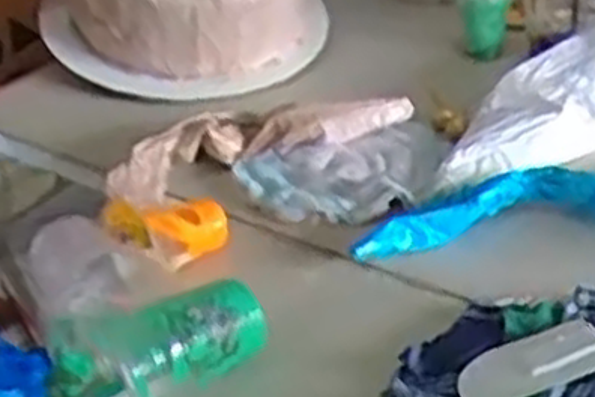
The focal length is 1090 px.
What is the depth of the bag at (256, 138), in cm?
78.4
